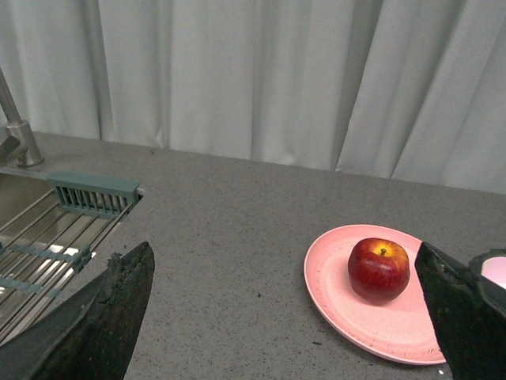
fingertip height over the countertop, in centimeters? The tips are 28.0cm up.
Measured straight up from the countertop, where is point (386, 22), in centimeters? Its height is 31.5cm.
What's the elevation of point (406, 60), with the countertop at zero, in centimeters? It's 25.5cm up.
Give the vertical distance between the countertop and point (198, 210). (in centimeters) It's 0.0cm up.
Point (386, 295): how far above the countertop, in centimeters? Its height is 3.8cm.
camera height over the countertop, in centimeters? It's 35.0cm up.
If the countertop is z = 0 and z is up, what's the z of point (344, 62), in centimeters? Its height is 24.3cm.
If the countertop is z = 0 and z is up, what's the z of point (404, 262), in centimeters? It's 7.5cm up.
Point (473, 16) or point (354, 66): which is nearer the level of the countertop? It's point (354, 66).
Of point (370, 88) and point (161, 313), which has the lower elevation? Point (161, 313) is lower.
